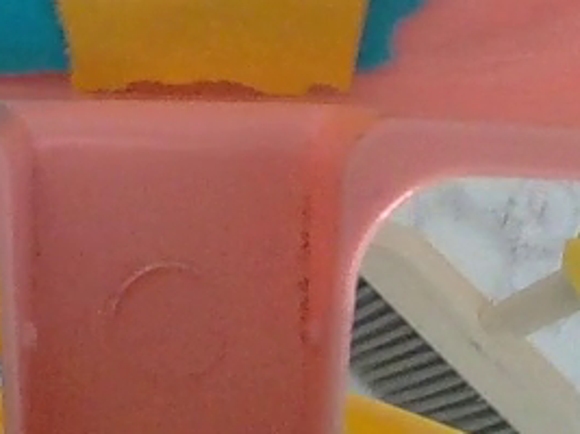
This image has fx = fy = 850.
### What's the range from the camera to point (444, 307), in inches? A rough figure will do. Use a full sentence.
In camera coordinates, point (444, 307) has a depth of 17 in.

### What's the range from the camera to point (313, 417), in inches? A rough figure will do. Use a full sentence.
In camera coordinates, point (313, 417) has a depth of 3 in.

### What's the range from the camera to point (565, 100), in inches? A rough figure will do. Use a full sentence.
In camera coordinates, point (565, 100) has a depth of 3 in.

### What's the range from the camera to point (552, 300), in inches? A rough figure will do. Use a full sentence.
In camera coordinates, point (552, 300) has a depth of 16 in.

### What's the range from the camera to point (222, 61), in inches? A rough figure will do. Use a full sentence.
In camera coordinates, point (222, 61) has a depth of 3 in.

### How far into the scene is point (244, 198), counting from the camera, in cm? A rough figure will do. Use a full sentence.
The camera sees point (244, 198) at a depth of 7 cm.

